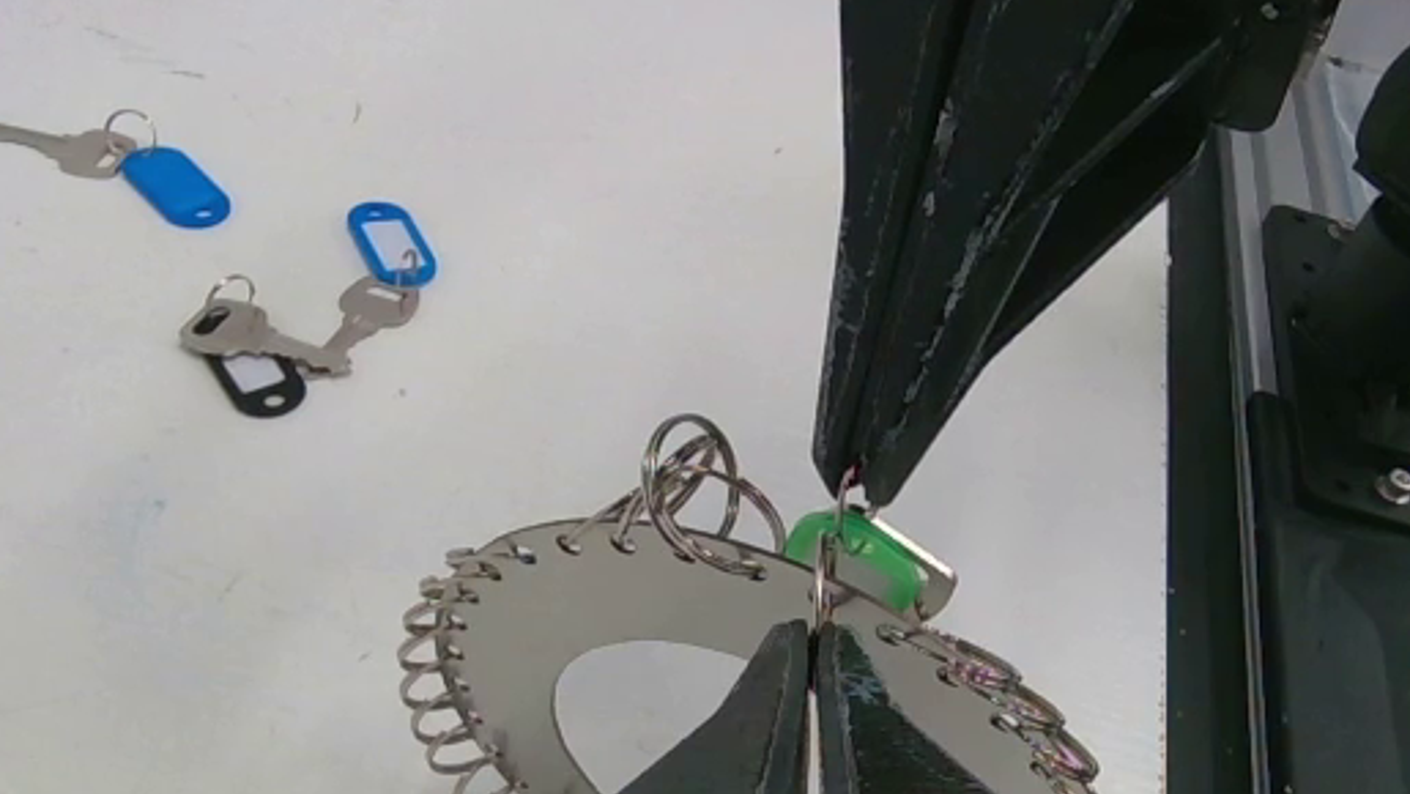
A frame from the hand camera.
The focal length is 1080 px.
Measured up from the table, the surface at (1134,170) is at 18.0 cm.
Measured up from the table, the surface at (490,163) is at 0.0 cm.
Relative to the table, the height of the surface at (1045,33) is 21.1 cm.
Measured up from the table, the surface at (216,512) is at 0.0 cm.
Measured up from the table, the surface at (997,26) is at 21.0 cm.
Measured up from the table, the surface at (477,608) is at 9.7 cm.
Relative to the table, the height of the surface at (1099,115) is 19.5 cm.
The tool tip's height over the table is 13.8 cm.
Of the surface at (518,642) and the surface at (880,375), the surface at (518,642) is lower.
